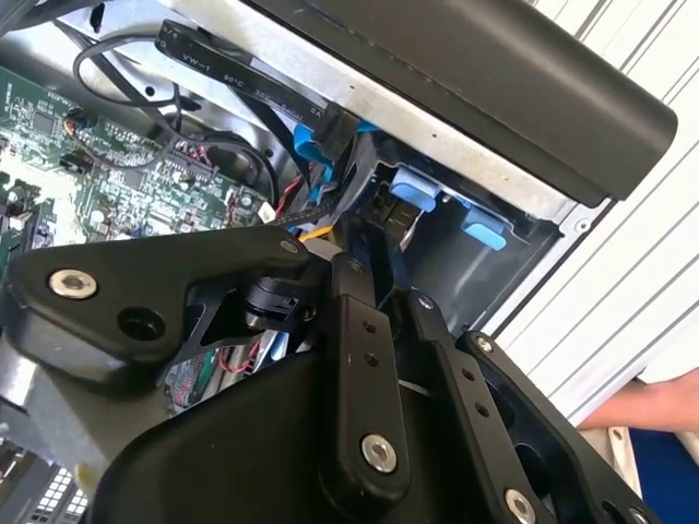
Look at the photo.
Need depth of pixel (x=472, y=33) from the camera. In centimetres, please. Answer in a sentence.
In camera coordinates, pixel (x=472, y=33) has a depth of 12 cm.
Need depth of pixel (x=375, y=270) from the camera. In centimetres, please. Answer in a sentence.
Along the camera's viewing axis, pixel (x=375, y=270) is 14 cm out.
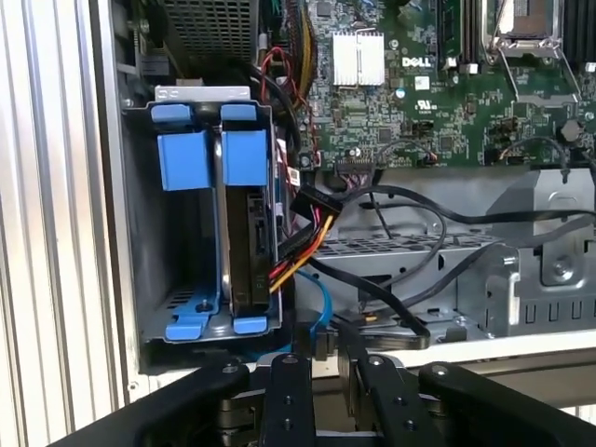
Need depth of the disk at (x=245, y=237) from the camera. In centimetres, please. Answer in a sentence.
In camera coordinates, the disk at (x=245, y=237) has a depth of 19 cm.
Need depth of pixel (x=229, y=198) from the camera. In centimetres, please. Answer in a sentence.
Along the camera's viewing axis, pixel (x=229, y=198) is 18 cm out.
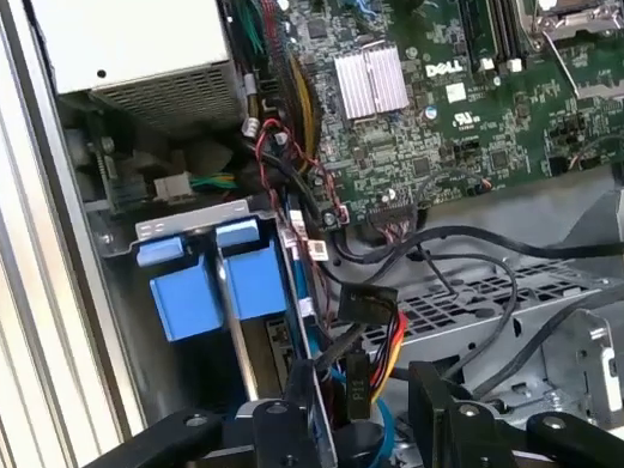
Need depth of pixel (x=395, y=174) from the camera. In centimetres, please. Answer in a sentence.
In camera coordinates, pixel (x=395, y=174) has a depth of 33 cm.
Need depth of pixel (x=128, y=216) from the camera. In centimetres, please. Answer in a sentence.
Along the camera's viewing axis, pixel (x=128, y=216) is 21 cm out.
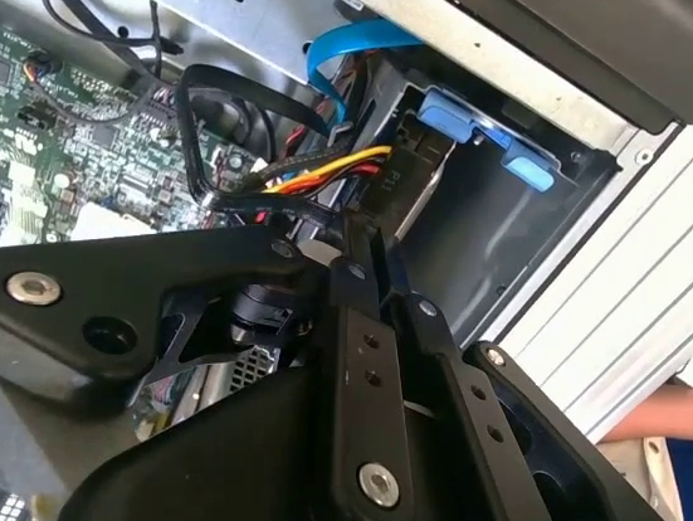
Need depth of the blue bracket at (x=447, y=117) from the camera. In centimetres, please. Answer in a sentence.
In camera coordinates, the blue bracket at (x=447, y=117) has a depth of 15 cm.
Need depth of pixel (x=448, y=228) from the camera. In centimetres, please. Answer in a sentence.
Along the camera's viewing axis, pixel (x=448, y=228) is 24 cm out.
